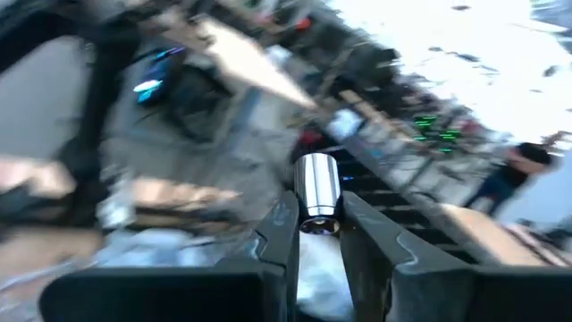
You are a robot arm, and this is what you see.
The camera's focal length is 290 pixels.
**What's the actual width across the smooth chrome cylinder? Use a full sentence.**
The smooth chrome cylinder measures 15 mm across.

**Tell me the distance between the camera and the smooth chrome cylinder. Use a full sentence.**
The smooth chrome cylinder is at a depth of 104 mm.

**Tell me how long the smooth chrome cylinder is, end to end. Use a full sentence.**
The actual length of the smooth chrome cylinder is close to 30 mm.

